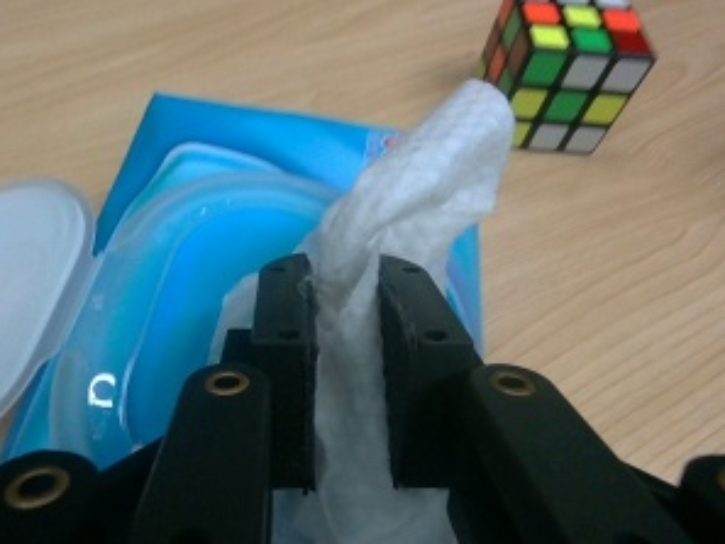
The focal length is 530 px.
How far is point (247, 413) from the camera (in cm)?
6.5
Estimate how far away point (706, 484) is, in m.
0.056
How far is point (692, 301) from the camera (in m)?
0.225
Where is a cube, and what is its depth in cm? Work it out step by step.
Pixel: (569, 57)
Endpoints: (482, 71), (648, 71)
Span in pixels = 648 - 482 = 166 px
True span ≈ 7.5 cm
Depth = focal length × true span / span in pixels = 530 × 7.5 / 166 = 23.9 cm
